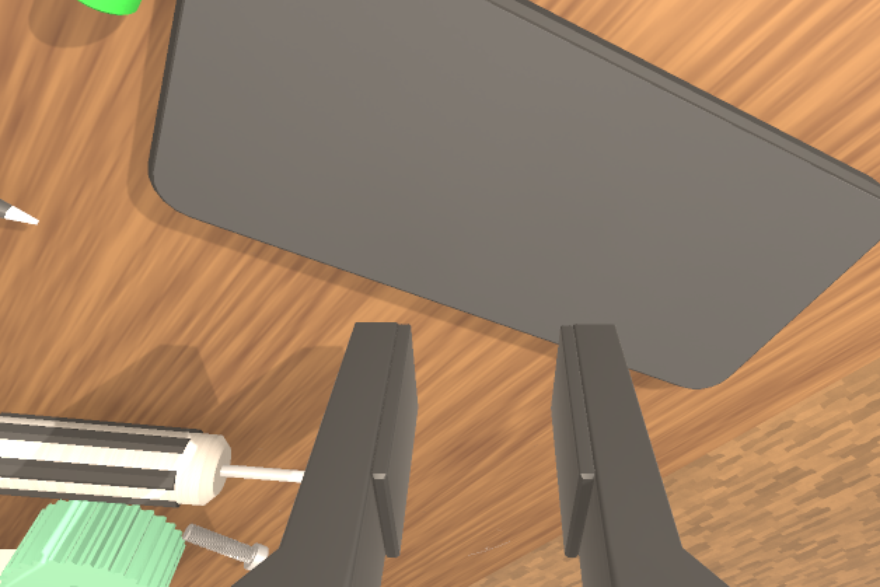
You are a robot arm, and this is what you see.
Prompt: how far do I still have to push forward to be even with the bolt at [226, 545]
Response: about 42 millimetres

Prompt: does the point at [586, 109] fall within 76 millimetres of gripper tips
Response: yes

Prompt: Is the gripper lined up with the phone to within 10 millimetres?
Response: no

Prompt: how far is the screwdriver off the gripper centerline, left or right?
Response: 112 millimetres to the left

Prompt: Is the target, the bolt at [226, 545], left or right of where the fingers are?
Response: left

